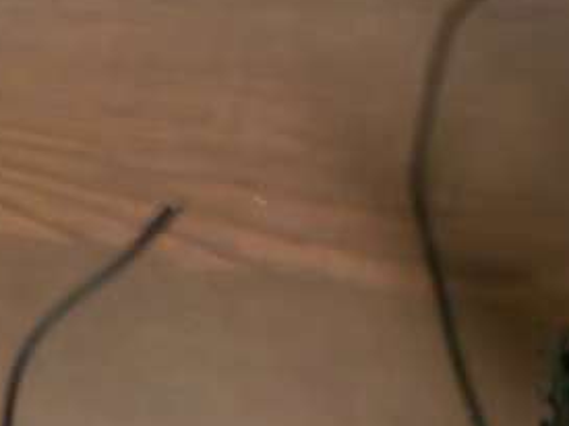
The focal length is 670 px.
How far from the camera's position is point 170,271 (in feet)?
1.246

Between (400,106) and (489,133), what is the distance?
52mm

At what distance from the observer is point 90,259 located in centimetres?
38.7

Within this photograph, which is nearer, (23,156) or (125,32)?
(23,156)

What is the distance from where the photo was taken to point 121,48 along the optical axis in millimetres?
450

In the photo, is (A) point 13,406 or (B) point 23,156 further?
(B) point 23,156

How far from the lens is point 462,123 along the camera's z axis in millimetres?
408

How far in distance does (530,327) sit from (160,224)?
20.3 cm

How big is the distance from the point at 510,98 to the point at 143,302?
245 millimetres

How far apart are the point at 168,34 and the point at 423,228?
21.5cm

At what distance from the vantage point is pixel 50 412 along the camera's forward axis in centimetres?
35.2

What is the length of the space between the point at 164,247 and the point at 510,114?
0.216 metres

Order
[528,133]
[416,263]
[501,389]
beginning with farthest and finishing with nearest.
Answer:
[528,133] → [416,263] → [501,389]

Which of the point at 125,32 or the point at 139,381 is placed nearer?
the point at 139,381

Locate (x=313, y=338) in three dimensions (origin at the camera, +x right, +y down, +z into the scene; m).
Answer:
(0.014, 0.064, 0.360)

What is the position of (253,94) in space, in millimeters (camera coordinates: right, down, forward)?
(-21, -76, 426)

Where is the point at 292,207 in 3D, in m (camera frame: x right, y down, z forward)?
(0.004, -0.004, 0.392)

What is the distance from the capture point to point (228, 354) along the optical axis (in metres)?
0.359

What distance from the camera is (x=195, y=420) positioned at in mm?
346

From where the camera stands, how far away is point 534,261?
0.370 m

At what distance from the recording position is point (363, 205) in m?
0.389

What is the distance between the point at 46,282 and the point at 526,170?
0.919 feet

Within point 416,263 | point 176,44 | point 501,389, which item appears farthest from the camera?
point 176,44
